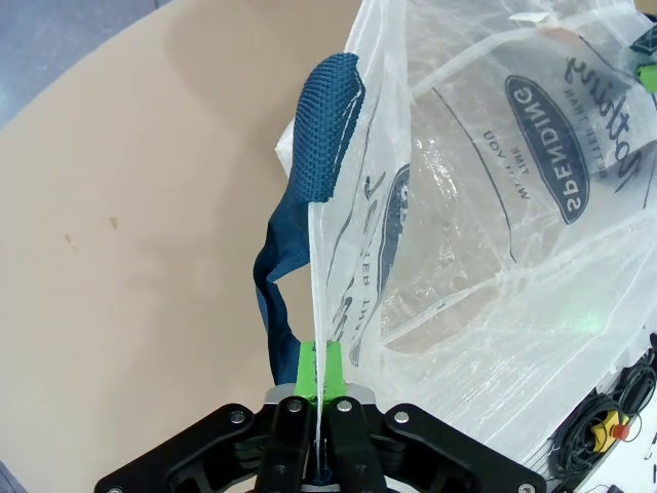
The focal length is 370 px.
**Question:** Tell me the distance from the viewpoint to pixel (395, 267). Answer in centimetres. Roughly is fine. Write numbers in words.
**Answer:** Forty centimetres.

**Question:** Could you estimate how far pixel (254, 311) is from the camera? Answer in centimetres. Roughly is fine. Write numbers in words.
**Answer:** Thirty-seven centimetres.

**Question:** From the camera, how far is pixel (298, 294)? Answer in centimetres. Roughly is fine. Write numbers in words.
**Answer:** Thirty-eight centimetres.

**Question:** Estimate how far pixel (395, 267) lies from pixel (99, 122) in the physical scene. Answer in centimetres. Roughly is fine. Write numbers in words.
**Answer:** Thirty-six centimetres.

